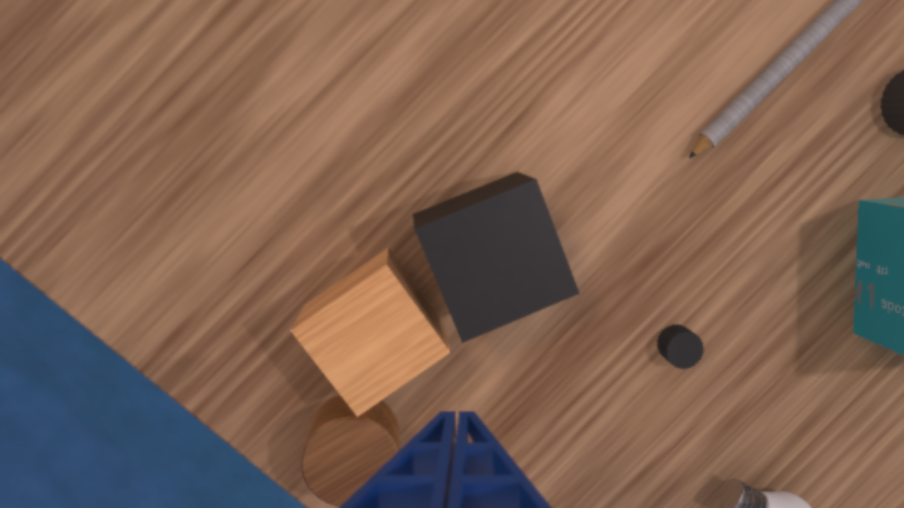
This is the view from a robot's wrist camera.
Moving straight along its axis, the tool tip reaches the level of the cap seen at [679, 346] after 13.9 centimeters.
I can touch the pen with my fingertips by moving 15.7 centimeters right, 9.6 centimeters up and 16.9 centimeters forward.
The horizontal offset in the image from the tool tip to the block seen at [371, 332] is 4.1 centimeters left.
